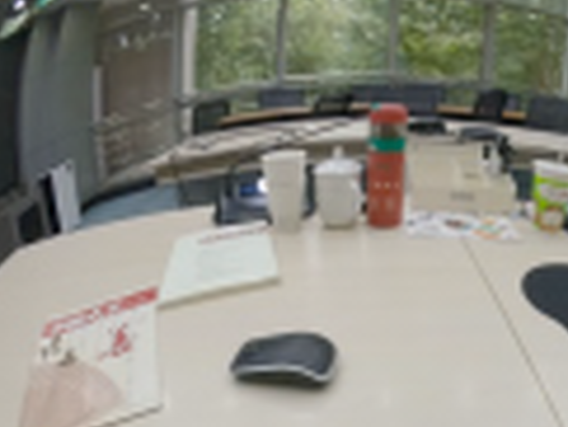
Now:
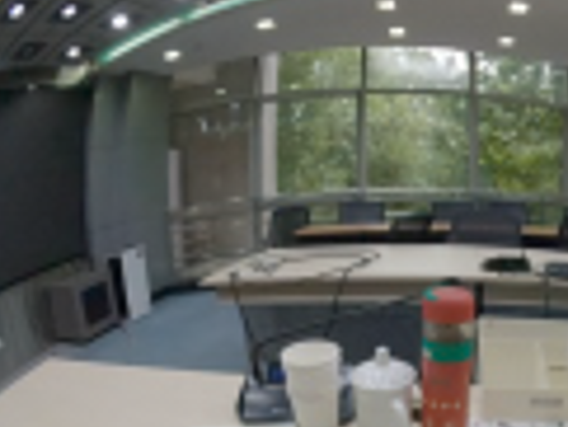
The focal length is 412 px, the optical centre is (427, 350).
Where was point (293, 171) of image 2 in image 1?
[208, 71]
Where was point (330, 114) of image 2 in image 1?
[246, 15]
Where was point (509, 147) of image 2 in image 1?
[428, 38]
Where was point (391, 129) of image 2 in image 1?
[308, 24]
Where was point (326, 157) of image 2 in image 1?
[241, 55]
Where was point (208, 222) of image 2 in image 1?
[128, 130]
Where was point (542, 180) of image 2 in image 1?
[461, 68]
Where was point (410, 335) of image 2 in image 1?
hidden
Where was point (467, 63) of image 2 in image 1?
out of view
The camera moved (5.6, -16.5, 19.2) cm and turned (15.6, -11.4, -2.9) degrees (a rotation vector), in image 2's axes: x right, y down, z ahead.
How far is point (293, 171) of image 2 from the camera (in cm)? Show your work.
Match in image 1: (208, 71)
Lens distortion: too large to triangulate
Estimated depth ≈ 480.8 cm
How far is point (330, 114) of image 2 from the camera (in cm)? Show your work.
Match in image 1: (246, 15)
Lens distortion: too large to triangulate
Estimated depth ≈ 453.7 cm
